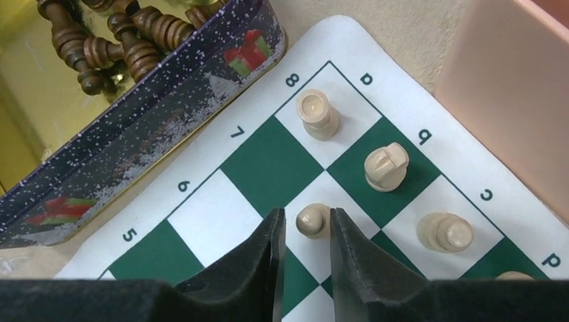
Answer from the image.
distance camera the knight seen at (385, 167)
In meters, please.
That's 0.130 m.
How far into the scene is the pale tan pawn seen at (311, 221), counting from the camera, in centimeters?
It's 15.3 cm away.
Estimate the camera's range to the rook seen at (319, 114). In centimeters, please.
I'd say 14.9 cm.
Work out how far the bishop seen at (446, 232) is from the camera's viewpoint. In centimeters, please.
It's 12.0 cm away.
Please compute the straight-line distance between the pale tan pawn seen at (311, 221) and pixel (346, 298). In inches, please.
2.5 in or so.
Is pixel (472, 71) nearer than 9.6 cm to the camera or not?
No
